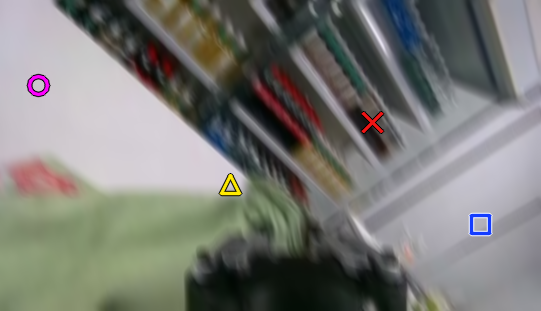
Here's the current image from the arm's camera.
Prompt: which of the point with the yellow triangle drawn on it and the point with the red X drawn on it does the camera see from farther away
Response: the point with the red X drawn on it

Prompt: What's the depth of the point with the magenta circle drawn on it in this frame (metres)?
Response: 0.30 meters

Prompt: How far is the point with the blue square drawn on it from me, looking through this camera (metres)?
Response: 3.08 meters

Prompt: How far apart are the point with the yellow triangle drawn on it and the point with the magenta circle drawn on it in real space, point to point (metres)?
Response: 0.32 meters

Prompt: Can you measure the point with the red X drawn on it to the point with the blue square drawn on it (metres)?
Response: 2.57 meters

